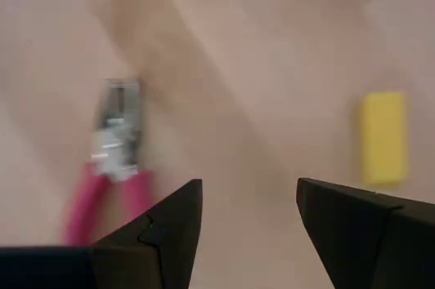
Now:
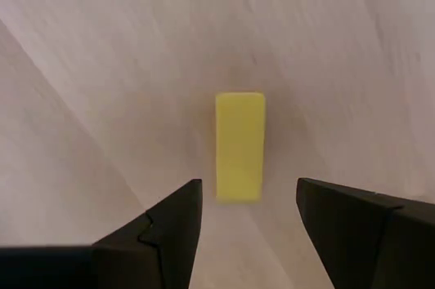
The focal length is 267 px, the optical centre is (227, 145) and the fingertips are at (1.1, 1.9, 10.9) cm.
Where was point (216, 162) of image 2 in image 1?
[362, 151]
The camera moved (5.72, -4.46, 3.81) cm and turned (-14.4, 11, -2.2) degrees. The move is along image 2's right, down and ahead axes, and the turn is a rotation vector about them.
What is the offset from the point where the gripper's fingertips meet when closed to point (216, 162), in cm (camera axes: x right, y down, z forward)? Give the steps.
Match in image 1: (362, 151)
Lens distortion: small
With the camera's turn undone = (362, 151) rotated by (14.4, -11, 2.2) degrees = (306, 89)
Disparity in x = 306 - 216 = 90 px
Pixels from centre = 306 - 227 = 79 px
Depth = (focal length * move right - pixels from centre * move ahead) / disparity = (267 * 5.72 - 79 * 3.81) / 90 = (1527.24 - 300.99) / 90 = 1226.25 / 90 = 13.6 cm
Right of the camera = (x - centre x) * depth / focal length = (216 - 227) * 13.6 / 267 = -0.6 cm
Down from the camera = (y - centre y) * depth / focal length = (162 - 145) * 13.6 / 267 = 0.9 cm
Offset = (right, down, depth) - fingertips = (-0.6, 0.9, 13.6) - (1.1, 1.9, 10.9) = (-1.7, -1.0, 2.7) cm
Between the fingers? no
